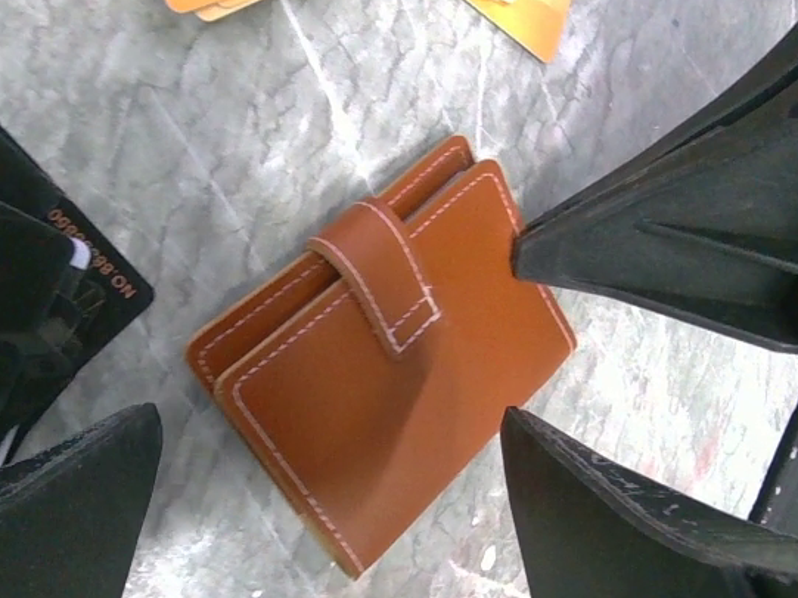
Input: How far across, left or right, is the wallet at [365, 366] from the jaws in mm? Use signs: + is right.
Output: 9
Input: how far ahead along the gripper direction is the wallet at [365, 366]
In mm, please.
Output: 18
